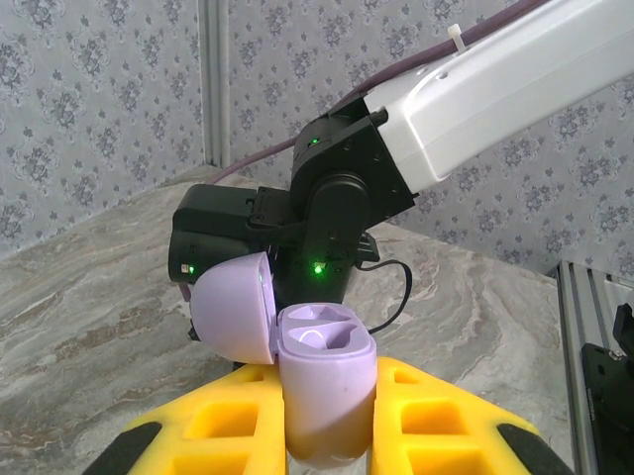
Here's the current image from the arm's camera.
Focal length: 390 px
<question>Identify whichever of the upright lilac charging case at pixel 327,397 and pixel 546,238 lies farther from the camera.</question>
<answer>pixel 546,238</answer>
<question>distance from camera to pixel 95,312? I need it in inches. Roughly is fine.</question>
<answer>18 inches</answer>
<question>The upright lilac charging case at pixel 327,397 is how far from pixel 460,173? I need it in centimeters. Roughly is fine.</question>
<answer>68 centimeters</answer>
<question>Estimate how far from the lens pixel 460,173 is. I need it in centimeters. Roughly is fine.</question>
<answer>69 centimeters</answer>
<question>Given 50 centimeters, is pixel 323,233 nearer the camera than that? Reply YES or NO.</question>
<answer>YES</answer>
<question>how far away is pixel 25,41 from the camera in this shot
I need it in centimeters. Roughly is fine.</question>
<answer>48 centimeters</answer>
